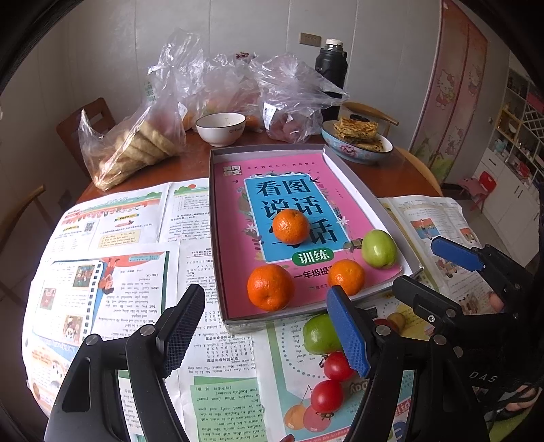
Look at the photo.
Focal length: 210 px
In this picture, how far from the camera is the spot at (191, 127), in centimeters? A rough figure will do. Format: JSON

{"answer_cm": 48}

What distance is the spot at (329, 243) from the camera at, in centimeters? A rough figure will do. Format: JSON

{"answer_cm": 25}

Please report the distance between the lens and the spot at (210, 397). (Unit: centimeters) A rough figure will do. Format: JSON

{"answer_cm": 14}

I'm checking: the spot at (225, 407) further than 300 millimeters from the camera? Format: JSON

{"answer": false}

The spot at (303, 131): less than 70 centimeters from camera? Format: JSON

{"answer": true}

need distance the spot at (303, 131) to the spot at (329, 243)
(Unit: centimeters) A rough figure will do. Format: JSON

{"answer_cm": 32}

